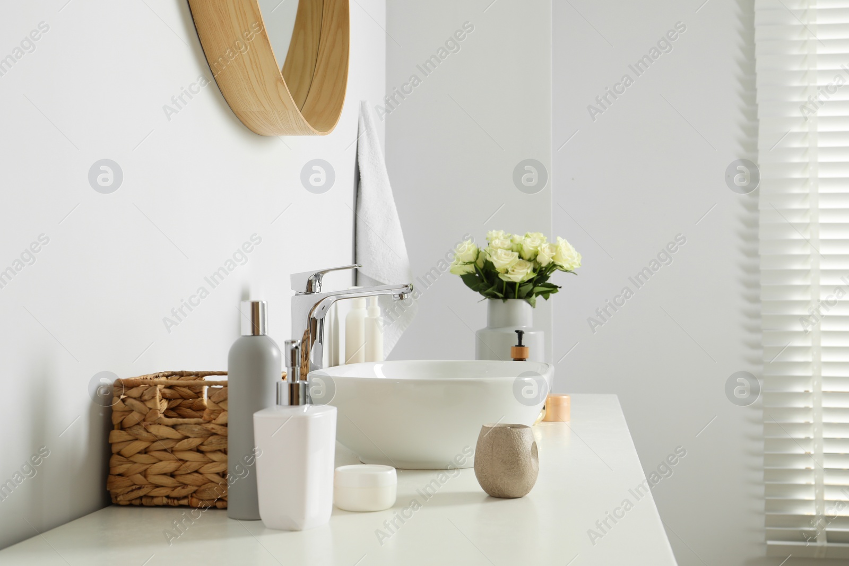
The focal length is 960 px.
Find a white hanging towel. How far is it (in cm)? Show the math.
Pixel: (380, 233)
Edges: (362, 103), (387, 355)
Apparent size = sqrt((387 - 362)^2 + (355 - 103)^2) = 253 px
Actual size: about 51.4 cm
Distance = focal length * actual size / apparent size = 960 * 51.4 / 253 = 195.0 cm
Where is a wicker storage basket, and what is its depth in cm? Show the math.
Pixel: (169, 440)
Edges: (162, 504), (176, 372)
Apparent size = sqrt((176 - 162)^2 + (504 - 372)^2) = 133 px
Actual size: about 13.2 cm
Distance = focal length * actual size / apparent size = 960 * 13.2 / 133 = 95.3 cm
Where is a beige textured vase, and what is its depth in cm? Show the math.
Pixel: (506, 460)
Edges: (503, 424), (509, 496)
Apparent size = sqrt((509 - 503)^2 + (496 - 424)^2) = 72 px
Actual size: about 7.7 cm
Distance = focal length * actual size / apparent size = 960 * 7.7 / 72 = 102.7 cm
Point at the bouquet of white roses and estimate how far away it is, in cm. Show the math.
Pixel: (513, 266)
Edges: (451, 267), (580, 262)
Apparent size = sqrt((580 - 451)^2 + (267 - 262)^2) = 129 px
Actual size: about 24.0 cm
Distance = focal length * actual size / apparent size = 960 * 24.0 / 129 = 178.6 cm
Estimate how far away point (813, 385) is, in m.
2.533
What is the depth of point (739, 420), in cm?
255.2
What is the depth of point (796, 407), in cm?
253.0
